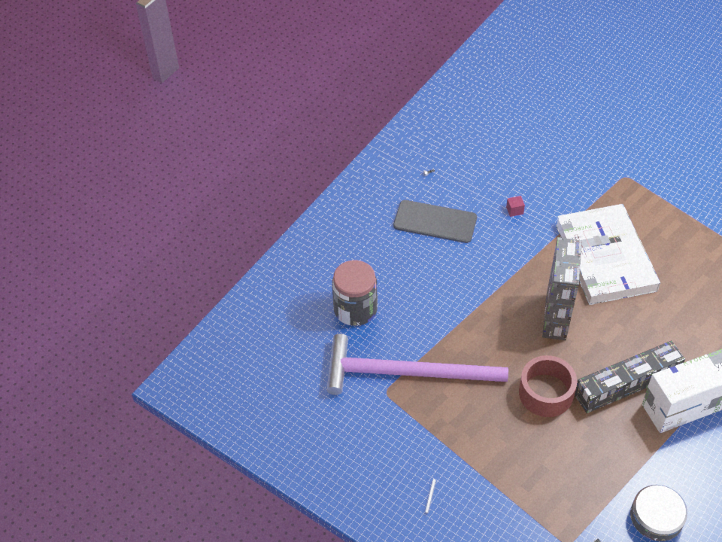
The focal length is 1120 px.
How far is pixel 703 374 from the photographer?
72.31 inches

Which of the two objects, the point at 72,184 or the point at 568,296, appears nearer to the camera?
the point at 568,296

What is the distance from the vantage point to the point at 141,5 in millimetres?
3491

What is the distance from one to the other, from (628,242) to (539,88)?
461 mm

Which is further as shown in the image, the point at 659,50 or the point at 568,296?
the point at 659,50

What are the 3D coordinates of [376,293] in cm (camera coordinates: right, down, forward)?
(2.8, 4.1, 199.3)

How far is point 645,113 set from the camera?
2.34 metres

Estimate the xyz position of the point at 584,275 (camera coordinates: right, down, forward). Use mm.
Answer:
(411, 8, 2052)

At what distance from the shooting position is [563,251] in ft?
6.25

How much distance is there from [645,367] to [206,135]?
204.9 centimetres

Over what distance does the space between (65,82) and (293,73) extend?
2.524 feet

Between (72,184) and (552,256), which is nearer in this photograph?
(552,256)

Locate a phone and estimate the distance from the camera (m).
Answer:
(435, 221), 2.161 m

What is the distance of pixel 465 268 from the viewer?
6.897 ft

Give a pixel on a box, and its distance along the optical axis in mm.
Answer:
[625,376], 1893 mm

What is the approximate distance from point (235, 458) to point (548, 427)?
1.741 ft

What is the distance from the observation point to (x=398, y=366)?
194.5 cm

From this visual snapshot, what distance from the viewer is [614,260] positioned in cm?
207.0

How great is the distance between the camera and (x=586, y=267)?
2.06 m
